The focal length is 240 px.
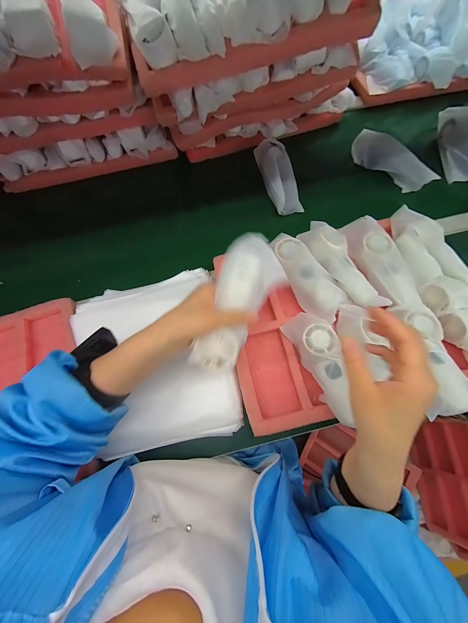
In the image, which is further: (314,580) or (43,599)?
(314,580)

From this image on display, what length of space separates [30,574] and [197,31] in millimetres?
712

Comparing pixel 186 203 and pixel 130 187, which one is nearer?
pixel 130 187

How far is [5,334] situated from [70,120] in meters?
0.474

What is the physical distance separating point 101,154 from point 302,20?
496mm

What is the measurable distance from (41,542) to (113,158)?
72.4cm

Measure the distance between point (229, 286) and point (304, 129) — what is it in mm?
598

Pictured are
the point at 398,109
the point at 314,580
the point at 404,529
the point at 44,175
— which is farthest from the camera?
the point at 398,109

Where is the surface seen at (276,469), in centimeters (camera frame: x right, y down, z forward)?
(5.3, 19.5, 29.9)

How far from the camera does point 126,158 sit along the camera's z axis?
611mm

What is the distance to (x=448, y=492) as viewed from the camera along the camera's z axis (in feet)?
2.409

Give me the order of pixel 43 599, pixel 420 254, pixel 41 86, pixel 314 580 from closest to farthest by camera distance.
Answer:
pixel 43 599, pixel 314 580, pixel 420 254, pixel 41 86

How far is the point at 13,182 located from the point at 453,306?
970 millimetres

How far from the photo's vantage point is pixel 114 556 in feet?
0.604

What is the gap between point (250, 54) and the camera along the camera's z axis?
0.436 meters

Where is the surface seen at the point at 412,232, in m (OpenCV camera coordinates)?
(0.324, -0.143, 0.441)

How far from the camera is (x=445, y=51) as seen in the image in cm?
62.4

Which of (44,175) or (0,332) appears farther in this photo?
(44,175)

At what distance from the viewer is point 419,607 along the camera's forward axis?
0.187 metres

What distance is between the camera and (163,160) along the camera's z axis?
63.2 cm

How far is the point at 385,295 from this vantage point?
420 millimetres

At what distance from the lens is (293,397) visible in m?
0.401

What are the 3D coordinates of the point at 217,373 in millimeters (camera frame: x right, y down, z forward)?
(-27, 105, 410)
